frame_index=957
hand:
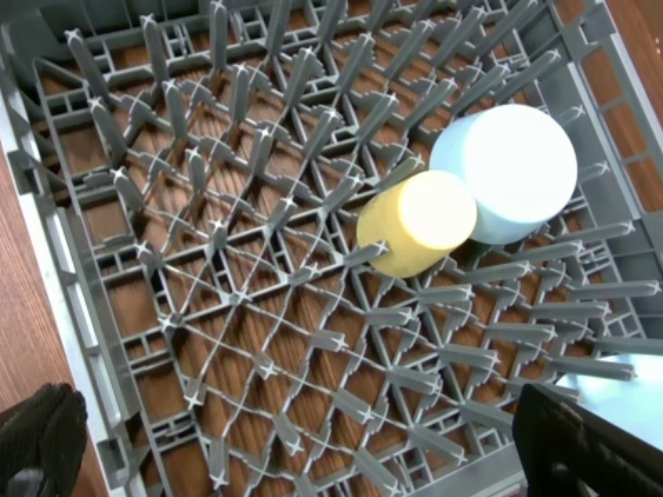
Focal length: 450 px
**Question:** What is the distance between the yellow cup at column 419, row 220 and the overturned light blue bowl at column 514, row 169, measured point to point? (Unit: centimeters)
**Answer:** The estimated distance from the overturned light blue bowl at column 514, row 169 to the yellow cup at column 419, row 220 is 10.3 cm.

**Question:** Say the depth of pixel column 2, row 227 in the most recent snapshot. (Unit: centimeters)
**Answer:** Looking through the camera, pixel column 2, row 227 in the most recent snapshot is about 34.3 cm away.

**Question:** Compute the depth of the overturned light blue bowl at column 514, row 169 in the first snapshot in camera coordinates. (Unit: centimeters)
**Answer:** The estimated depth of the overturned light blue bowl at column 514, row 169 in the first snapshot from the camera is 35.8 cm.

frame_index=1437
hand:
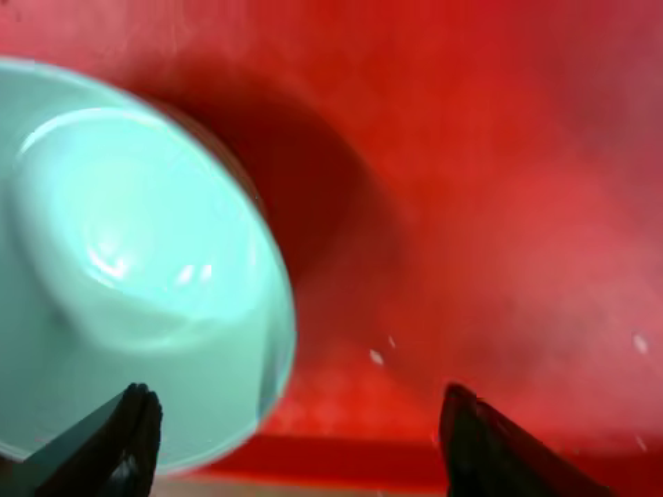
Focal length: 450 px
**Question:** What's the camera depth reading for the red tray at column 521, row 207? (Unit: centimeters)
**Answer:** The red tray at column 521, row 207 lies at roughly 14.8 cm from the camera.

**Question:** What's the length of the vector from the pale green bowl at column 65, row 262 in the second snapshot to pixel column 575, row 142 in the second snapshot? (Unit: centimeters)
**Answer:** Taking depth into account, the pale green bowl at column 65, row 262 in the second snapshot and pixel column 575, row 142 in the second snapshot are 17.0 cm apart.

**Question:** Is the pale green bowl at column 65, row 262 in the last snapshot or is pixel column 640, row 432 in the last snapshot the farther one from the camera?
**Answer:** Between pixel column 640, row 432 in the last snapshot and the pale green bowl at column 65, row 262 in the last snapshot, the one that lies farther from the camera is pixel column 640, row 432 in the last snapshot.

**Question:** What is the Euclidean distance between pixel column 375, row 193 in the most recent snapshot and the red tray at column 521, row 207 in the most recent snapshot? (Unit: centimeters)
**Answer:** The actual distance between pixel column 375, row 193 in the most recent snapshot and the red tray at column 521, row 207 in the most recent snapshot is close to 4.7 cm.

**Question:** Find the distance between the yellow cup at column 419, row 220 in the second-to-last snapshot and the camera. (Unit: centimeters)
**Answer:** Seen from the camera, the yellow cup at column 419, row 220 in the second-to-last snapshot lies at a depth of 31.3 cm.

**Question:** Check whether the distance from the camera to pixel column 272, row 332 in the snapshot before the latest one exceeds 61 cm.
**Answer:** nope

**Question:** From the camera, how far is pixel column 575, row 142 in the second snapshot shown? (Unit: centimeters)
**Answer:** In camera coordinates, pixel column 575, row 142 in the second snapshot shown has a depth of 13.9 cm.

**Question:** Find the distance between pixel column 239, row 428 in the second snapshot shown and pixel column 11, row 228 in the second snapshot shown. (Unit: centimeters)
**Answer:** A straight line from pixel column 239, row 428 in the second snapshot shown to pixel column 11, row 228 in the second snapshot shown would be 10.0 cm long.

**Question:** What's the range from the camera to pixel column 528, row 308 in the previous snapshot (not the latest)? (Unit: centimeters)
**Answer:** The camera is separated from pixel column 528, row 308 in the previous snapshot (not the latest) by 42.7 cm.

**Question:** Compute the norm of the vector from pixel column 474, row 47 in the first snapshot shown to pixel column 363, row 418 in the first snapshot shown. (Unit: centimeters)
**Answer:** Pixel column 474, row 47 in the first snapshot shown and pixel column 363, row 418 in the first snapshot shown sit about 37.1 cm from each other.

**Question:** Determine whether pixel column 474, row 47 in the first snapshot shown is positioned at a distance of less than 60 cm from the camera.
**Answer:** yep

